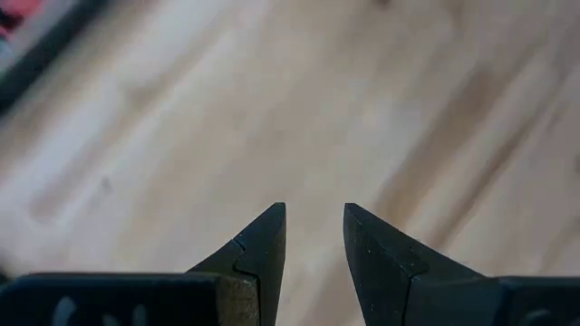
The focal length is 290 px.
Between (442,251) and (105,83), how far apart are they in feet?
1.221

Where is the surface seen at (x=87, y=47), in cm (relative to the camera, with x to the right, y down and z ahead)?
(-20.1, -11.6, 28.6)

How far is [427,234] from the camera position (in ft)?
0.959

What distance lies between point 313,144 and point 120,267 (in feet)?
0.712

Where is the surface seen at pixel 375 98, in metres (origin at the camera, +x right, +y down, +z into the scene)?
(0.086, -0.069, 0.300)

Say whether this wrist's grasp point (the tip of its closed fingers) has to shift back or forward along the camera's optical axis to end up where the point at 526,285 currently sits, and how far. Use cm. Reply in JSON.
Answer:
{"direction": "back", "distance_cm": 7.4}

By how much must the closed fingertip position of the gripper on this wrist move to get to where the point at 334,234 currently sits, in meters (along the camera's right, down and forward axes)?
(0.032, 0.048, 0.177)

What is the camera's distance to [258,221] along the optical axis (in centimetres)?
8.6

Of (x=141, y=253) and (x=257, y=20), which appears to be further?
(x=257, y=20)

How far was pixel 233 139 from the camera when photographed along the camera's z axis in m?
0.288

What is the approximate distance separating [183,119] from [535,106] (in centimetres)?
36.7

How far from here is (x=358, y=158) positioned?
0.294 metres

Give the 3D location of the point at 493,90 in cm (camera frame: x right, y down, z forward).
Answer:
(21.4, -8.0, 30.8)

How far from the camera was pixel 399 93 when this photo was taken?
302 millimetres

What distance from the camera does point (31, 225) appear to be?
27.0 centimetres

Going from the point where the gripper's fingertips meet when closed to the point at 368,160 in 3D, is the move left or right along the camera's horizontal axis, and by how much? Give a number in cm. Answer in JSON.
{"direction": "right", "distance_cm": 6.7}

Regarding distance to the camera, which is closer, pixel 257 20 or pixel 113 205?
pixel 113 205

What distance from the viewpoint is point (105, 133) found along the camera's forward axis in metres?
0.281

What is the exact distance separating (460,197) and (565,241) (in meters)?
0.119

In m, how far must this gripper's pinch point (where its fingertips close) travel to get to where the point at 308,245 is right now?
0.185

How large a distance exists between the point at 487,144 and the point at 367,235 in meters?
0.291

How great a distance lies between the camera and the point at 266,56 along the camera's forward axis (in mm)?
296

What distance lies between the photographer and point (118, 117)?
0.283 meters

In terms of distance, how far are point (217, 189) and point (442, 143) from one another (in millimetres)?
232
